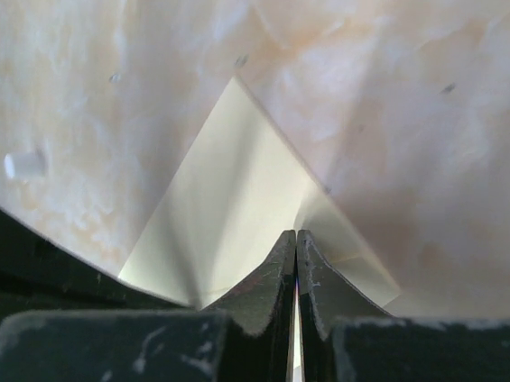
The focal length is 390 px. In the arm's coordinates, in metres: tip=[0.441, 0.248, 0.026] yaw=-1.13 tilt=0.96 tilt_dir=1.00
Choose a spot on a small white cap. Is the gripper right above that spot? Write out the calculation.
Small white cap: pixel (24, 163)
Spot straight below the gripper: (306, 235)
Offset right in the image: about -0.266 m
Offset up in the image: about 0.020 m
Image right, in the arm's axes = (cos(yaw), sin(yaw)) = (cos(-1.13), sin(-1.13)) = (0.427, -0.904)
Image up, in the arm's axes = (-sin(yaw), cos(yaw)) = (0.904, 0.427)
Move = offset right * image right + offset up * image up = -0.266 * (0.427, -0.904) + 0.020 * (0.904, 0.427) = (-0.096, 0.249) m
Target = tip + move = (0.441, 0.248) + (-0.096, 0.249) = (0.345, 0.497) m
Distance to move = sqrt((-0.096)^2 + 0.249^2) = 0.267 m
Lined up (within 0.02 m)? 0.267 >= 0.02, so no
